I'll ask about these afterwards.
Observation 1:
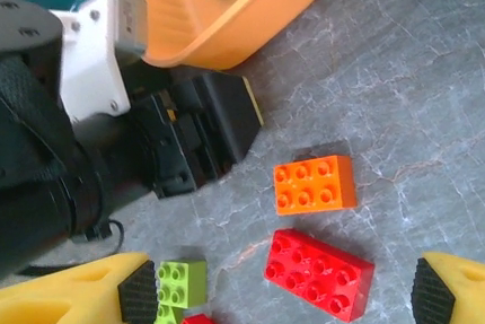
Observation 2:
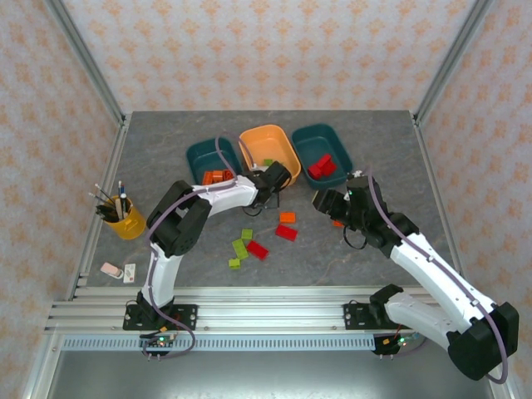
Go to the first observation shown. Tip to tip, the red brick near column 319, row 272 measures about 6.5 cm.
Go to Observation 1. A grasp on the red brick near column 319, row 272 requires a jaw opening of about 3.5 cm.
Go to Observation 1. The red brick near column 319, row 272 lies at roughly 25.6 cm from the camera.
